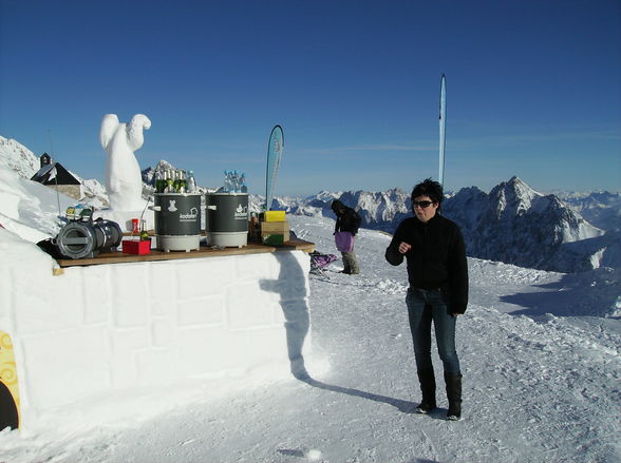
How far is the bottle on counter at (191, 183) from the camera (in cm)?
367.8
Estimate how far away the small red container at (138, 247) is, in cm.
343.9
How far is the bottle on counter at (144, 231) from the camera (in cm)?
352.9
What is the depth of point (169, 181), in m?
3.520
